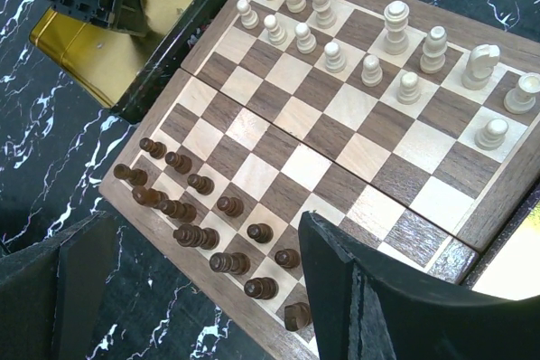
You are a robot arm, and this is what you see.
The side-to-side move that centers the gripper on the pawn at <490, 136> is 17.8 centimetres to the right.
The camera is separated from the pawn at <490, 136> by 24.6 centimetres.
The left/right gap between the gripper fingers and the board at <302, 140> measures 7.1 centimetres to the right.
